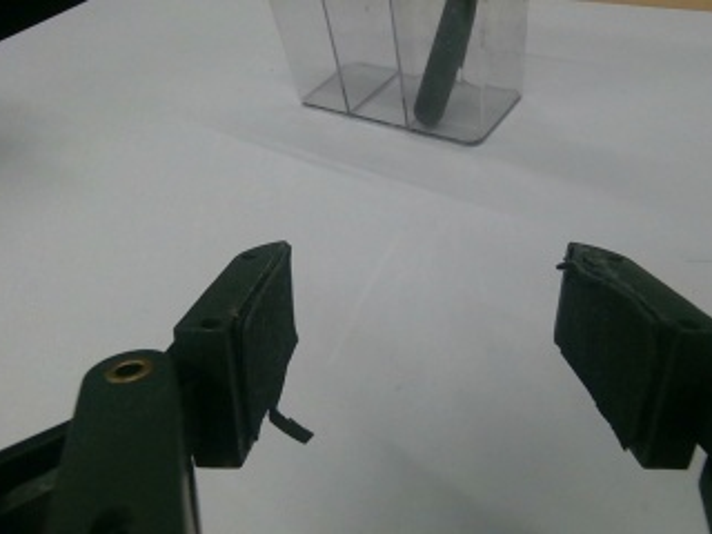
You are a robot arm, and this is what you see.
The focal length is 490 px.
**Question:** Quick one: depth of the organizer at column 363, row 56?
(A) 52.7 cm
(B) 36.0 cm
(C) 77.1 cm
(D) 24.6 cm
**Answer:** D

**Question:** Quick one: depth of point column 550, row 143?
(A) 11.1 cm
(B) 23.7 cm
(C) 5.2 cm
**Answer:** B

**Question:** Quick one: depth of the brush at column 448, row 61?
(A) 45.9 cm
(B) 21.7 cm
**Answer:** B

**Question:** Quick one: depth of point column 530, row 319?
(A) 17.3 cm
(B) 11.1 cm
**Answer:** A

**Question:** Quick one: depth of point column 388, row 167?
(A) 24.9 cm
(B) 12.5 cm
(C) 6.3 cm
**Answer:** A

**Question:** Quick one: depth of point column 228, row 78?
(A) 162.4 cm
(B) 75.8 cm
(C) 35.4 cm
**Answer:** C

